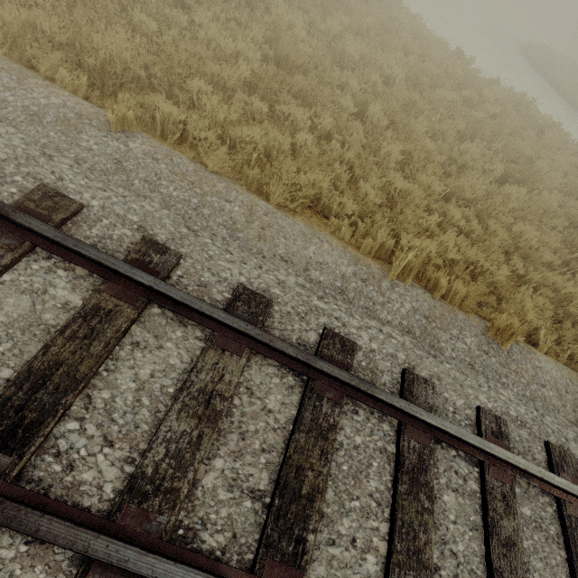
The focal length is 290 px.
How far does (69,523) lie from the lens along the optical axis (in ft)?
5.15

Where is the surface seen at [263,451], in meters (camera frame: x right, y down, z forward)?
(-0.20, 1.28, 2.28)

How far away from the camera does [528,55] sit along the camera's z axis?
23719 mm

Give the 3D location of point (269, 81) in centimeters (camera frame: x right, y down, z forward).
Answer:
(-37, -391, 545)

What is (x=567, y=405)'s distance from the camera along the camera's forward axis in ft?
13.3

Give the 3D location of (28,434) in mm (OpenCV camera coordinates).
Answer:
(-1627, 911, 1805)

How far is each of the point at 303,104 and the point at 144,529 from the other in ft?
23.3

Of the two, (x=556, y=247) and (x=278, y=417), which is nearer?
(x=278, y=417)

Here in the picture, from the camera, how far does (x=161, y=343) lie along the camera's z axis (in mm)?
2393

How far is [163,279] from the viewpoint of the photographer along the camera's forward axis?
260 centimetres

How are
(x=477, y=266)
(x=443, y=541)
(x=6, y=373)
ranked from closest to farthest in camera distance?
1. (x=6, y=373)
2. (x=443, y=541)
3. (x=477, y=266)

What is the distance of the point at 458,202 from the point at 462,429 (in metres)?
5.29

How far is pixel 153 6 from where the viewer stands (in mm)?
5250

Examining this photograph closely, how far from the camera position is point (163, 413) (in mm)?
2162

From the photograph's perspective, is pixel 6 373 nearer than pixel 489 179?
Yes

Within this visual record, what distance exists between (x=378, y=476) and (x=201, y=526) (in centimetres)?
148

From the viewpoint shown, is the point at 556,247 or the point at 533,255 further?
the point at 556,247

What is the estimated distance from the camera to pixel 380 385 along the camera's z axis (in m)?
2.95

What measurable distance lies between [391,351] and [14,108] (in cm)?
489

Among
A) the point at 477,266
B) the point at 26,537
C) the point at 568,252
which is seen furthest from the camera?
the point at 568,252

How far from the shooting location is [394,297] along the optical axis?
12.6ft

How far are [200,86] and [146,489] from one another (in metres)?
5.63

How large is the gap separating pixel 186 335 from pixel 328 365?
1.27m
